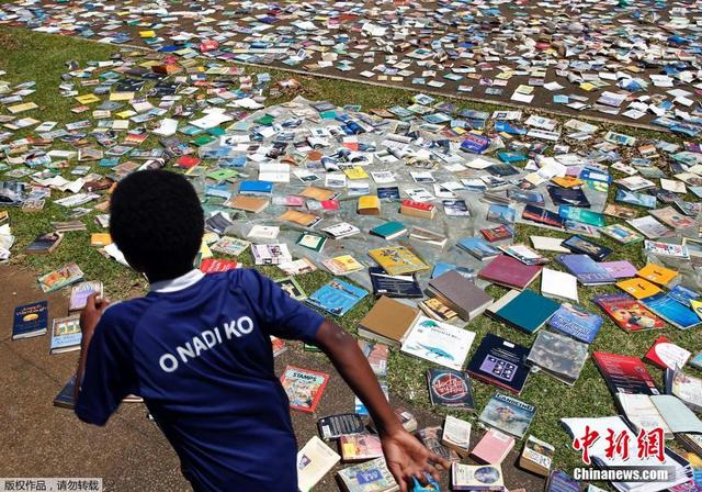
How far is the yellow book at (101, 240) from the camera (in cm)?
485.9
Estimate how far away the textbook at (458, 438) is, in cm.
325.2
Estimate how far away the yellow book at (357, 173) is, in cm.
594.5
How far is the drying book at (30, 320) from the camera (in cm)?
404.3
